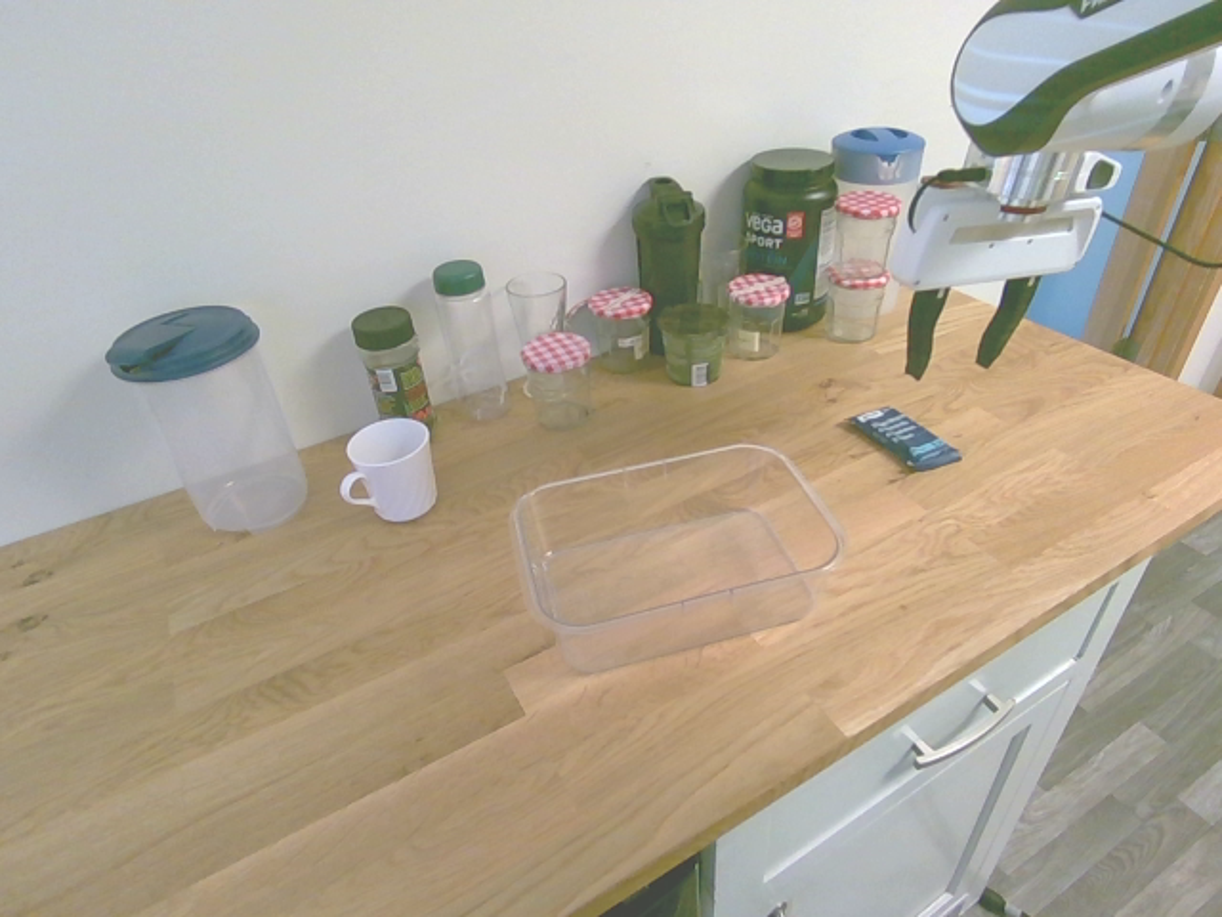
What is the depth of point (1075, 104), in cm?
45.3
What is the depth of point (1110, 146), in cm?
50.5
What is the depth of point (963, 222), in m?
0.617
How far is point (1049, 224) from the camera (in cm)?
65.3
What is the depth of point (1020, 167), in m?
0.588
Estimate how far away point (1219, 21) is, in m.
0.362
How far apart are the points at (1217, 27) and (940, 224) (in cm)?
24.4
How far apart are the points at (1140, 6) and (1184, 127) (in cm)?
14.2
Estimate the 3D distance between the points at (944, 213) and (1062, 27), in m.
0.177
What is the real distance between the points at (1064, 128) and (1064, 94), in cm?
4.0
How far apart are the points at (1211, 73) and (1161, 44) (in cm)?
12.3
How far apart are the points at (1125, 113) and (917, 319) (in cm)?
23.6
